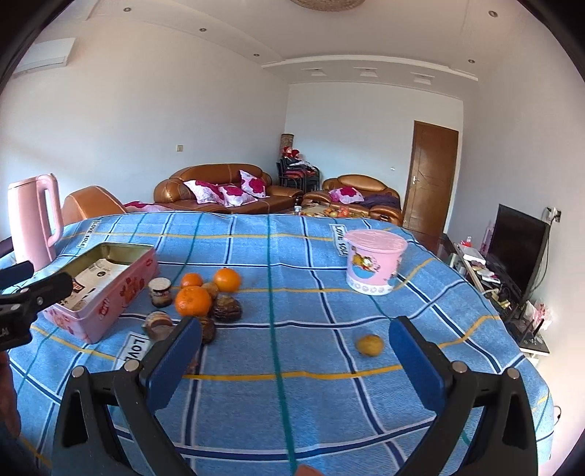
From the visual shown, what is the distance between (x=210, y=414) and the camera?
0.459 feet

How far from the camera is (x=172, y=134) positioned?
7.203 feet

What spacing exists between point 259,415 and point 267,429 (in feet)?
0.050

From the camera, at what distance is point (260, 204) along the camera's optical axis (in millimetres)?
2717

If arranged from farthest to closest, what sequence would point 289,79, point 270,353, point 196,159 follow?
point 289,79
point 196,159
point 270,353

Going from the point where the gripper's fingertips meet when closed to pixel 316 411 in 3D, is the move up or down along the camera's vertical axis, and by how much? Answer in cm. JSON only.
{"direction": "down", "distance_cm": 9.5}

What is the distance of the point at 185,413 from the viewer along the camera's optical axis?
134 millimetres

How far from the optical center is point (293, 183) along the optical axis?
3.897 m

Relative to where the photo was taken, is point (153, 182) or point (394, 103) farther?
point (394, 103)

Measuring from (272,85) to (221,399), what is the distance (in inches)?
184.47

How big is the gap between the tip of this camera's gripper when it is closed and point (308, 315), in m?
0.162

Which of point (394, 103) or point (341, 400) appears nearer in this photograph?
point (341, 400)

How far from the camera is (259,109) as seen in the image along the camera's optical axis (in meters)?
3.402

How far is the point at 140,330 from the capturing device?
212 mm

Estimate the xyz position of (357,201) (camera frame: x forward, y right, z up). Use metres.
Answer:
(3.240, 0.937, 0.764)

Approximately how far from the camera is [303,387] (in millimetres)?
177

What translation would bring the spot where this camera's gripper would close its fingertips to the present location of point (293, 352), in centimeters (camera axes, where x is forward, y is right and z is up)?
(9.0, -0.3, -6.8)

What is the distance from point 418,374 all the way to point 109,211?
1392mm

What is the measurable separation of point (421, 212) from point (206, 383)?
14.124 ft

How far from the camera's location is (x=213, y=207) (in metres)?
2.095

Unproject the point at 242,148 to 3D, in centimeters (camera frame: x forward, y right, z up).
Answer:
(337.5, -85.9, 171.1)

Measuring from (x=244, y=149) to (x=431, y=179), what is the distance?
3347 millimetres

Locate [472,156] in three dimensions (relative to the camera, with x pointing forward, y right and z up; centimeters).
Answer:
(248.8, 283.6, 152.3)

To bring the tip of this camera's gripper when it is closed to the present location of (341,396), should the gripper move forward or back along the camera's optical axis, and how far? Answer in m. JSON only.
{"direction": "forward", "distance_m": 0.042}

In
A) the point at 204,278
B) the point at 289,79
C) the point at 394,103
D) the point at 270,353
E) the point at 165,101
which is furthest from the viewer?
the point at 289,79

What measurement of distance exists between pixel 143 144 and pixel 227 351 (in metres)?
2.705
